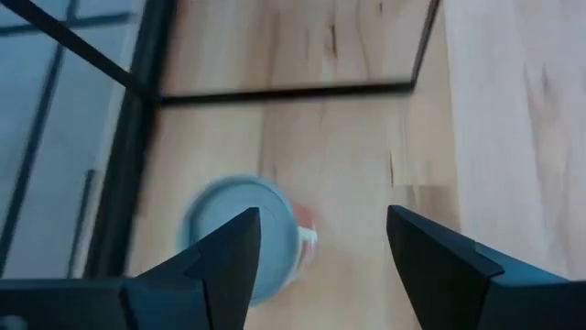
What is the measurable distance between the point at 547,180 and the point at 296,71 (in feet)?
0.58

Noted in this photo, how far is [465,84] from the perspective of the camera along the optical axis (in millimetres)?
195

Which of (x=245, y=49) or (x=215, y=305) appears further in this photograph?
(x=245, y=49)

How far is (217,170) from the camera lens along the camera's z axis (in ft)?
0.72

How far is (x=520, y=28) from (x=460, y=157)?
0.323 ft

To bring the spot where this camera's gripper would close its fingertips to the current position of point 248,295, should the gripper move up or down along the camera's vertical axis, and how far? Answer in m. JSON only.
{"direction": "down", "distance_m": 0.019}

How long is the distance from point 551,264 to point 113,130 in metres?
0.31

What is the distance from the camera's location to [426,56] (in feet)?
0.68

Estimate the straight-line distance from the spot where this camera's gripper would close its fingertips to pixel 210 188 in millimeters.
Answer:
74

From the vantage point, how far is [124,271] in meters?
0.22

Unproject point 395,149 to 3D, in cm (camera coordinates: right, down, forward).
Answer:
(6.5, -1.2, 19.5)

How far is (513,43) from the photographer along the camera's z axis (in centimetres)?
19.5

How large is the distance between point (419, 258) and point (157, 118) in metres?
0.23

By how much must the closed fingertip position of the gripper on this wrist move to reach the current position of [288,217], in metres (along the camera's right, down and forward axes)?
(-0.014, 0.005, 0.038)

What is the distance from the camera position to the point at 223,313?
7.0cm

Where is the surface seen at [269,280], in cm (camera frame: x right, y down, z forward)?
(-1.3, 5.4, 14.2)

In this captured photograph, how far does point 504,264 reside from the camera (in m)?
0.06

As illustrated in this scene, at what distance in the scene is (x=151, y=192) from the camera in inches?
9.03

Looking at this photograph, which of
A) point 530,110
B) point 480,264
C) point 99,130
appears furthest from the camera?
point 99,130

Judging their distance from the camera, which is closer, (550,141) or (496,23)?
(550,141)

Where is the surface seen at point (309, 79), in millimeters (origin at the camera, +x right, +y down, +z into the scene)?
(11, -66, 222)

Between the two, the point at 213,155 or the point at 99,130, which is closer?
the point at 213,155

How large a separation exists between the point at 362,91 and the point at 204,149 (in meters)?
0.12

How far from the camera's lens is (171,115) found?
24.2 cm

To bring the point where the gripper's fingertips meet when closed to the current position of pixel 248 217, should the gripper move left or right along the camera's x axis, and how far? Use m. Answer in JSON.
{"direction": "left", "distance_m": 0.025}

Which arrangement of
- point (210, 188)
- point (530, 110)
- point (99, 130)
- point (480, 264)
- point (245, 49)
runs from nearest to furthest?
1. point (480, 264)
2. point (210, 188)
3. point (530, 110)
4. point (245, 49)
5. point (99, 130)

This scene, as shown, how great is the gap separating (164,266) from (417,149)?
0.17 m
